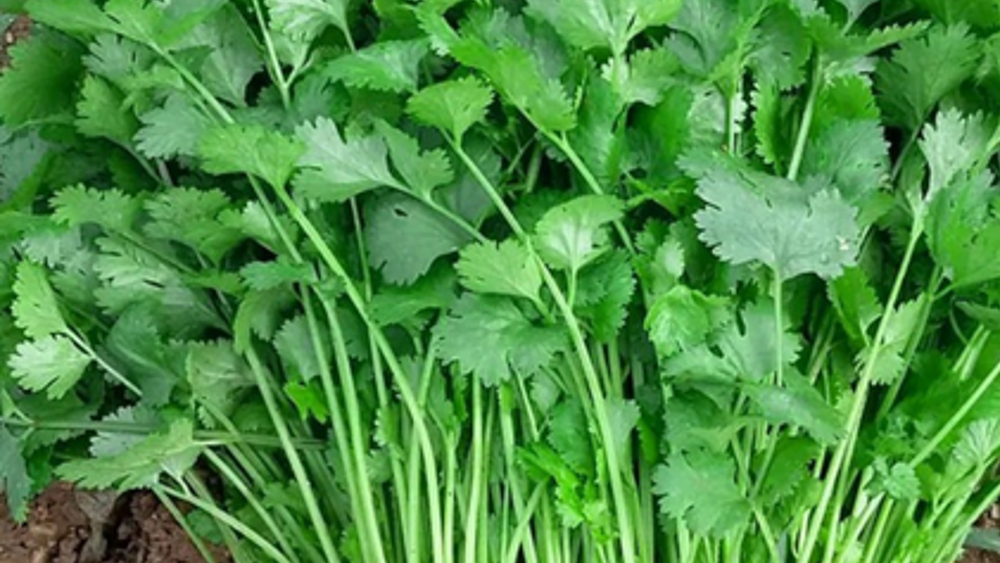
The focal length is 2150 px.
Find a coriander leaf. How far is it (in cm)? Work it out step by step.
Pixel: (773, 222)
Endpoints: (687, 169), (856, 252)
Size in the image = sqrt((856 - 687)**2 + (252 - 169)**2) = 188 px
Physical size ~ 4.4 cm
Distance = focal length * physical size / size in the image = 2150 * 4.4 / 188 = 50.3 cm
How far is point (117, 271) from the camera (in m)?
0.529
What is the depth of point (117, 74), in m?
0.525
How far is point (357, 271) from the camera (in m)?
0.529
